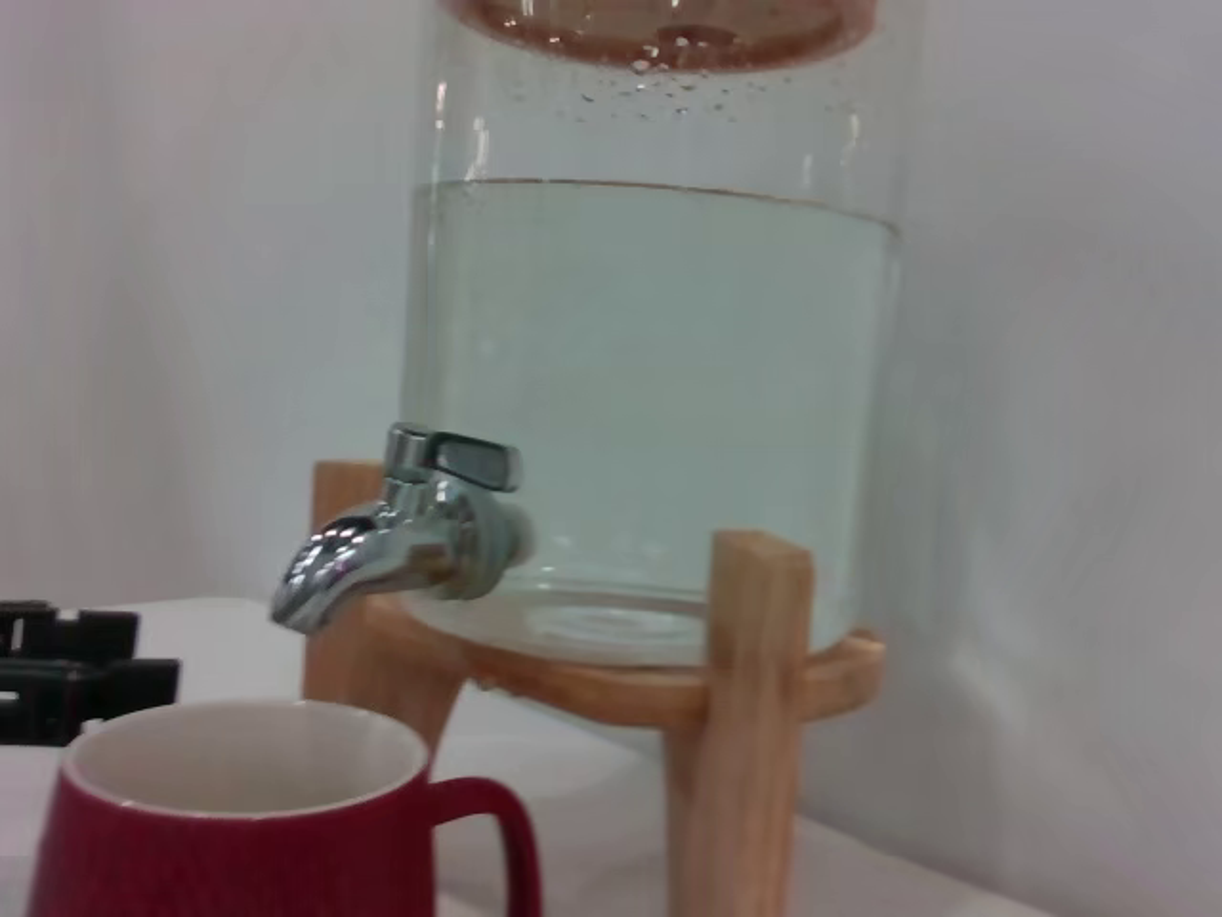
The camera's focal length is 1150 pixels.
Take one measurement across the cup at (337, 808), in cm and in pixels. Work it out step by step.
Real size ≈ 11.4 cm
Opposite edges: (50, 808), (524, 808)
Size in pixels = 524 − 50 = 474 px
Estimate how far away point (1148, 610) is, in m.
0.402
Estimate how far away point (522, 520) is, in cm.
31.8
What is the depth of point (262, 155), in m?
0.761
